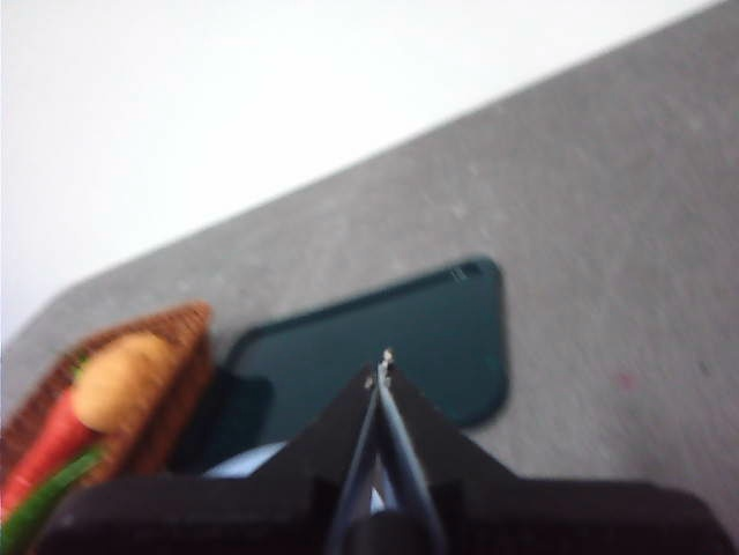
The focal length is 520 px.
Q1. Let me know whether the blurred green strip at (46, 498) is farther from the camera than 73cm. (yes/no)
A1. no

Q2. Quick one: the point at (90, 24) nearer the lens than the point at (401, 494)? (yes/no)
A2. no

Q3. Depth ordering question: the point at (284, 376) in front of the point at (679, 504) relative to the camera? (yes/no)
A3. no

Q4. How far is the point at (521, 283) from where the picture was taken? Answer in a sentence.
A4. Its depth is about 38.2cm.

